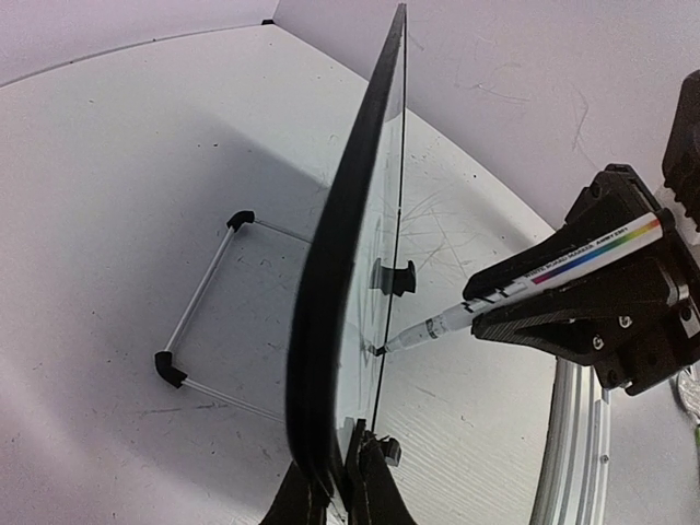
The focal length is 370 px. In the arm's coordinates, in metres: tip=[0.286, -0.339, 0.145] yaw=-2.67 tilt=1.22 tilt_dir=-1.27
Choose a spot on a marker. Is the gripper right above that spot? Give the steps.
Marker: pixel (638, 234)
Spot straight below the gripper: (242, 488)
Error right in the picture ≈ 0.085 m
Error up in the picture ≈ 0.052 m
Picture right, in the arm's axes = (cos(yaw), sin(yaw)) = (cos(-2.67), sin(-2.67)) = (-0.891, -0.454)
Picture up, in the arm's axes = (-sin(yaw), cos(yaw)) = (0.454, -0.891)
Move = error right · picture right + error up · picture up = 0.085 · (-0.891, -0.454) + 0.052 · (0.454, -0.891) = (-0.052, -0.085) m
Target = tip + move = (0.286, -0.339) + (-0.052, -0.085) = (0.234, -0.424) m
Distance to move = √((-0.052)² + (-0.085)²) = 0.100 m
Lined up (within 0.02 m)? 0.100 ≥ 0.02, so no
